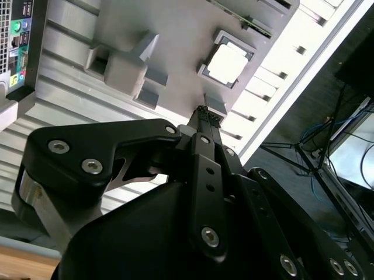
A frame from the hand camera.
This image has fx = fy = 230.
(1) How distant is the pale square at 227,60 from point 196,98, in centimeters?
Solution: Roughly 7.3 centimeters.
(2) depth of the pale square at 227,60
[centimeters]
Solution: Roughly 30.3 centimeters.
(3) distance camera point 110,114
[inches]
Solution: Roughly 14.6 inches.
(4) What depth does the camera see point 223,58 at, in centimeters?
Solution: Roughly 30.2 centimeters.
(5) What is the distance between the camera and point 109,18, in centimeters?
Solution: Roughly 29.1 centimeters.
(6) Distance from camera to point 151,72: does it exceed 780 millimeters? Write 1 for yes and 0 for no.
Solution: 0
